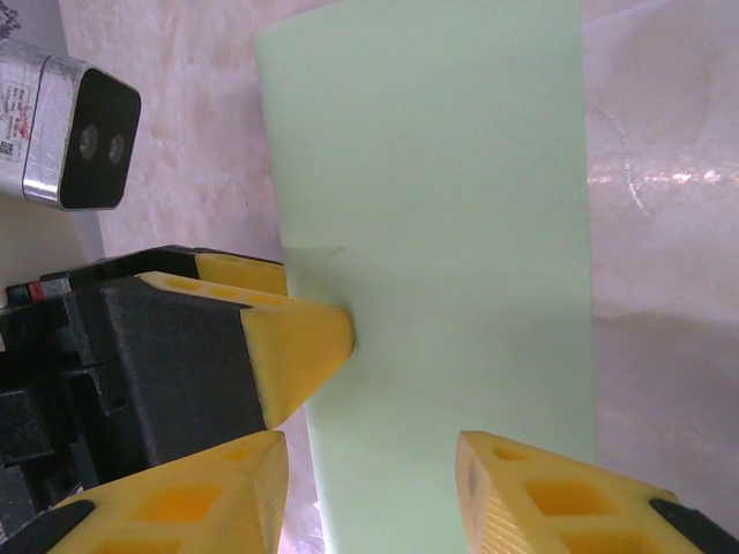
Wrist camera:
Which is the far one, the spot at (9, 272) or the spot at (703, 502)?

spot at (9, 272)

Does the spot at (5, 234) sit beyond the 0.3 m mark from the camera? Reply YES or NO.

NO

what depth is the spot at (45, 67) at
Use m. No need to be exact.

0.13

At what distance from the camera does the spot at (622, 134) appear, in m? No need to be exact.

0.10

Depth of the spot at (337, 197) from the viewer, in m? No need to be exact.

0.15

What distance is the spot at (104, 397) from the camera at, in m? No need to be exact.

0.12

